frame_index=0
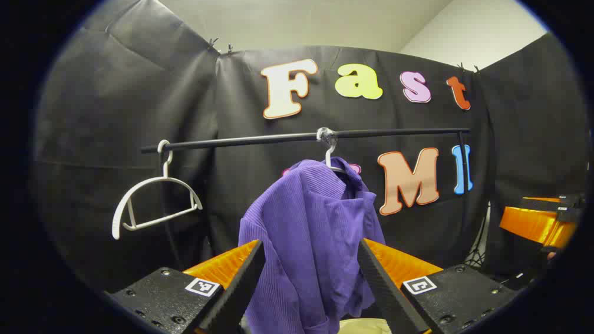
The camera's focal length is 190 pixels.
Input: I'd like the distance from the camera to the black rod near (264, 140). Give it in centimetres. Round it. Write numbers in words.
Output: thirty-four centimetres
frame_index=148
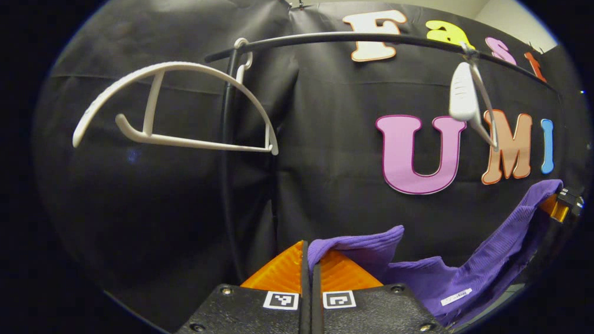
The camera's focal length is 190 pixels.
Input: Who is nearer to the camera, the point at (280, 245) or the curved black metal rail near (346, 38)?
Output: the curved black metal rail near (346, 38)
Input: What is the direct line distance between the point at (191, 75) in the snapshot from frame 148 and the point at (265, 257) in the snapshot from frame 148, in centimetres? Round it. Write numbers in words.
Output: sixty-one centimetres
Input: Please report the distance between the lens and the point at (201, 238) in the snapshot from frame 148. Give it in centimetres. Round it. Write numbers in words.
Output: thirty-five centimetres
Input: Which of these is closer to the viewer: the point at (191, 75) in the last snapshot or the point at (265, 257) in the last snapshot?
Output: the point at (191, 75) in the last snapshot
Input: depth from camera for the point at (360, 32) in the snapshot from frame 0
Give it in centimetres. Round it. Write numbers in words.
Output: one hundred thirty-four centimetres
